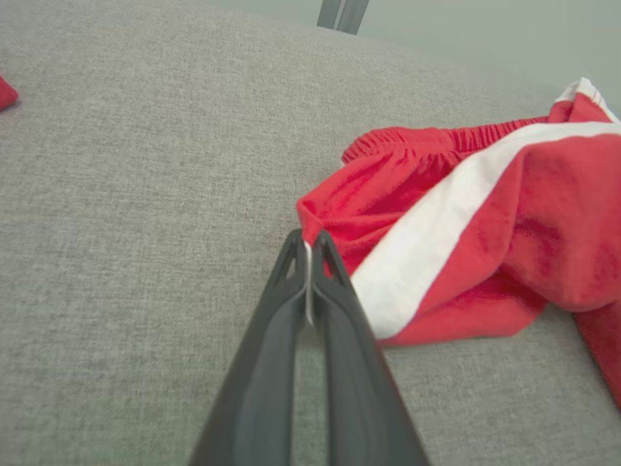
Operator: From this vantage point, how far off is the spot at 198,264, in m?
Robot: 0.119 metres
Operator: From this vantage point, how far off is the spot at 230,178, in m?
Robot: 0.144 metres
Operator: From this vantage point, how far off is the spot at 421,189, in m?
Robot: 0.149 metres
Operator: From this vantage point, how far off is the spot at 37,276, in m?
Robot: 0.102 metres
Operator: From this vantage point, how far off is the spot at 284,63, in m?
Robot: 0.215 metres
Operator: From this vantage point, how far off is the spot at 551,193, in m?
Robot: 0.112 metres
